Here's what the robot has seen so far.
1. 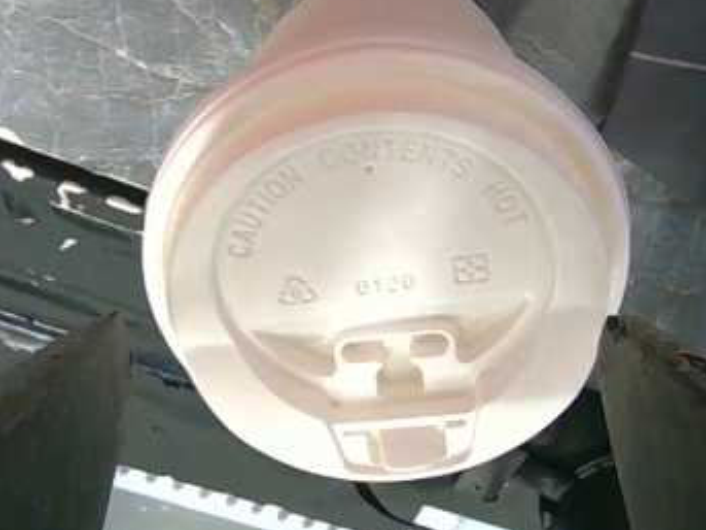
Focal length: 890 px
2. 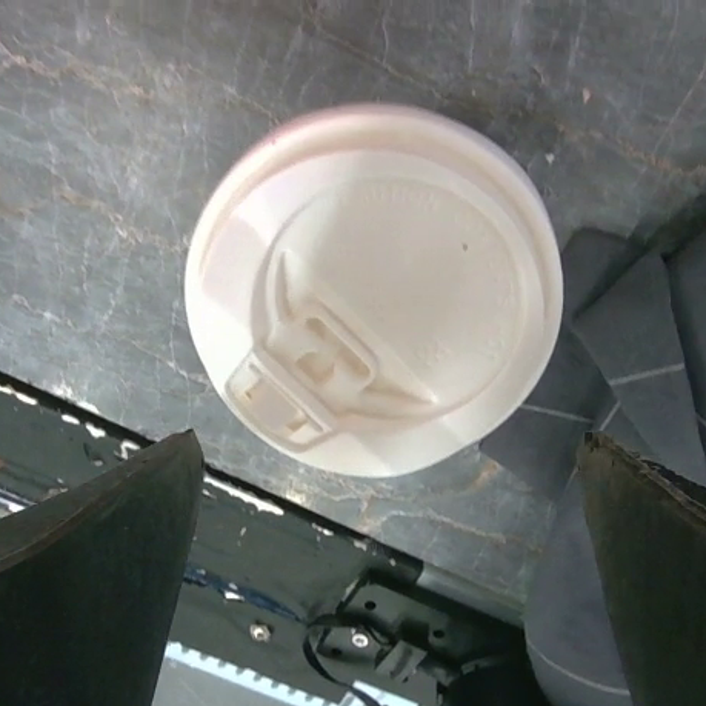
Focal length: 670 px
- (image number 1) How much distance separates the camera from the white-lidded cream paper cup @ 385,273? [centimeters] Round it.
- 15 centimeters
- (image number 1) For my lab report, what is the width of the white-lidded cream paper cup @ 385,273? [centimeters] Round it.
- 9 centimeters
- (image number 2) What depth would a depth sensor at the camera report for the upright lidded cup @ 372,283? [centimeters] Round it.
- 14 centimeters
